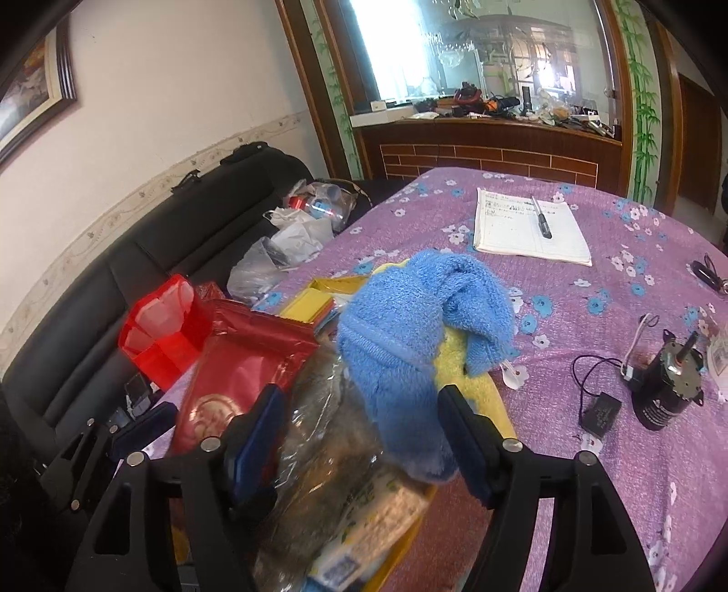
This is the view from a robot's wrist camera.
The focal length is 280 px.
Where in the image do you see the purple counter, and how far from the camera (in mm)? If it isn't there, say "None".
Answer: (568, 329), 213 millimetres
Distance of pixel (159, 164) relative to the notebook at (528, 227)? (in mm) Digits only. If it isn't there, say "None".
Answer: 1394
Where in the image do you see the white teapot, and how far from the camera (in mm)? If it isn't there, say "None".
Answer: None
Where in the image do you see the black sofa, and how far from the camera (in mm)? If it isn't there, say "None".
Answer: (137, 283), 785 millimetres
